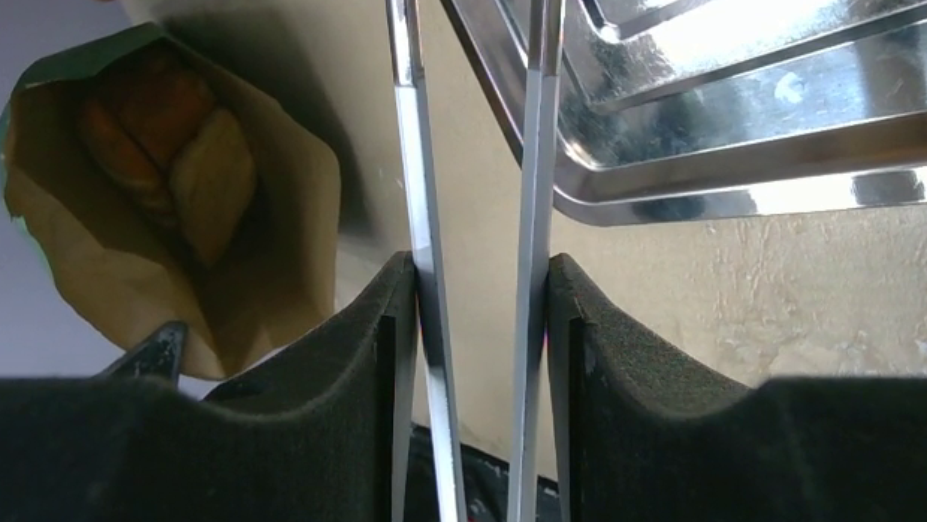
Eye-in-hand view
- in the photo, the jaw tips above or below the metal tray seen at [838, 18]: below
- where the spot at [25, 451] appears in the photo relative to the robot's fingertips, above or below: below
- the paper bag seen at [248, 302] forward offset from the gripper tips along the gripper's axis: 6.1 inches
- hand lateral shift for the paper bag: 7.0 inches to the left
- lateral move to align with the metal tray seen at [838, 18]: 3.4 inches to the right
